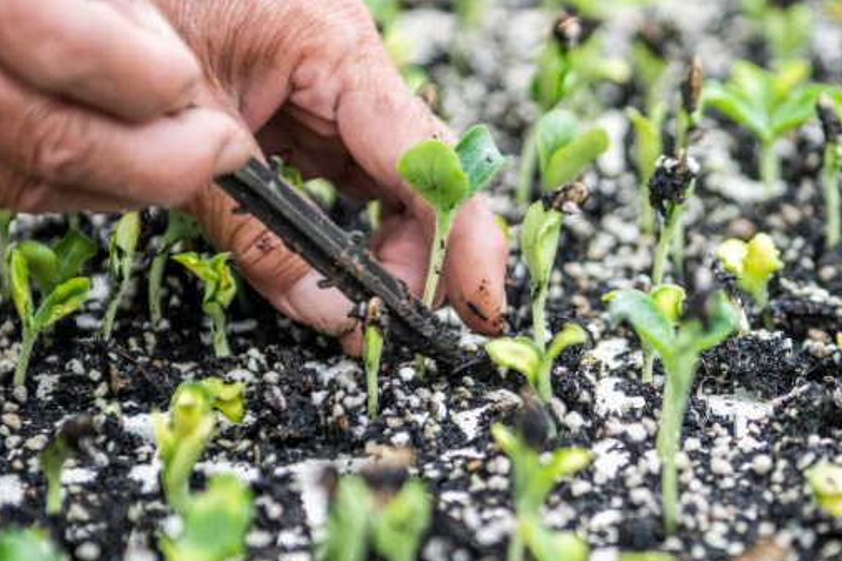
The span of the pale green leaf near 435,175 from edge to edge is 1.1cm.
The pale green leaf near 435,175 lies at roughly 37.8cm from the camera.
